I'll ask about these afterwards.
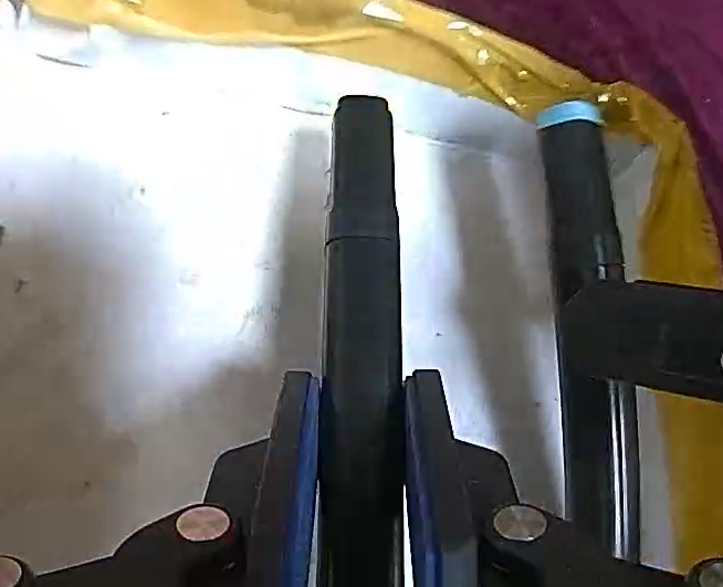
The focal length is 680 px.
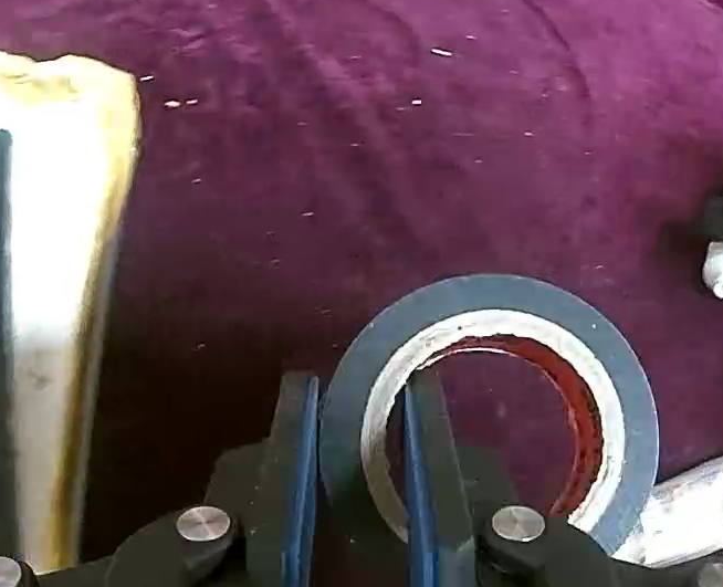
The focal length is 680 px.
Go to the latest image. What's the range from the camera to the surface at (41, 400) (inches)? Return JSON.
{"value_in": 6.9}
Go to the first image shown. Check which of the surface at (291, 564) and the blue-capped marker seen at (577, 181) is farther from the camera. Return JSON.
{"value": "blue-capped marker seen at (577, 181)"}
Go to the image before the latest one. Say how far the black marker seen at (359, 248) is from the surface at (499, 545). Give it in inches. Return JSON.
{"value_in": 2.6}
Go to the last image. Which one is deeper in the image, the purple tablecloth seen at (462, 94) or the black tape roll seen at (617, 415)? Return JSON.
{"value": "purple tablecloth"}
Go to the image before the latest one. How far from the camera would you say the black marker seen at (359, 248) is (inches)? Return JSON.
{"value_in": 5.0}
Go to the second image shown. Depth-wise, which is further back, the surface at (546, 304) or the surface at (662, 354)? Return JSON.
{"value": "surface at (662, 354)"}
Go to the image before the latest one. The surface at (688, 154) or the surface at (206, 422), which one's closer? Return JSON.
{"value": "surface at (206, 422)"}
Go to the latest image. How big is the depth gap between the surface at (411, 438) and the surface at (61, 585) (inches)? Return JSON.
{"value_in": 1.2}
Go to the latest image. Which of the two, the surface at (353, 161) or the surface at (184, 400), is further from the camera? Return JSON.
{"value": "surface at (353, 161)"}
